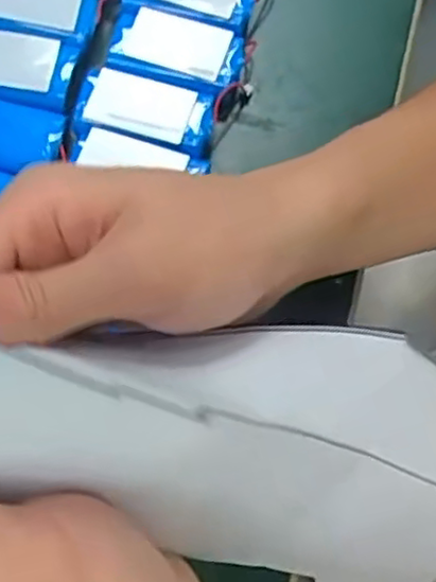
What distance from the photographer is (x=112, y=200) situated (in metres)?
0.210

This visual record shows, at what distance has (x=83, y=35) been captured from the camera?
0.364m

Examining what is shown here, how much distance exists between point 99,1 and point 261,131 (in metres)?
0.110

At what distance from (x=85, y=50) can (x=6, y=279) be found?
0.661 ft

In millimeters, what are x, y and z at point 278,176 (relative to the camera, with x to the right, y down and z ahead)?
(21, -41, 254)

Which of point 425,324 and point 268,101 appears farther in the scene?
point 425,324

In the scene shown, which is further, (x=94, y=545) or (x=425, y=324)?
(x=425, y=324)

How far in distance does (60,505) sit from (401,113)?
22.8 centimetres

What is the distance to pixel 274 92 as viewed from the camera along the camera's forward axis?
378 millimetres

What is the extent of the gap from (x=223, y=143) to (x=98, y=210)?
0.572 ft

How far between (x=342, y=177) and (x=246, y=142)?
12.0cm

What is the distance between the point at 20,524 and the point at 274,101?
286 mm

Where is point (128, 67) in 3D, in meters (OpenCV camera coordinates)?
(-0.045, -0.113, 0.357)

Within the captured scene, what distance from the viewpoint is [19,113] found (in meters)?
0.352

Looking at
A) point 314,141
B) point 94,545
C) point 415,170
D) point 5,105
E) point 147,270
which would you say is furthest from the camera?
point 314,141

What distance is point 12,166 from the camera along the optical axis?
34.5 cm

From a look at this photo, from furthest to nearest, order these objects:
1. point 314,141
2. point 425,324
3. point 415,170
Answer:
point 425,324, point 314,141, point 415,170

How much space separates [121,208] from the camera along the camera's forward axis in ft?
0.685

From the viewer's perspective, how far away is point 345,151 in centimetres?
28.0

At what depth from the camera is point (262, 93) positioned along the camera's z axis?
376 millimetres

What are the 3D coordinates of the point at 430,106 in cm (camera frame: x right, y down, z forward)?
(9.1, -7.9, 31.5)

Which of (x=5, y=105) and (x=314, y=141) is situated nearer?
(x=5, y=105)

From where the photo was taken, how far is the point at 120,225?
0.679 feet
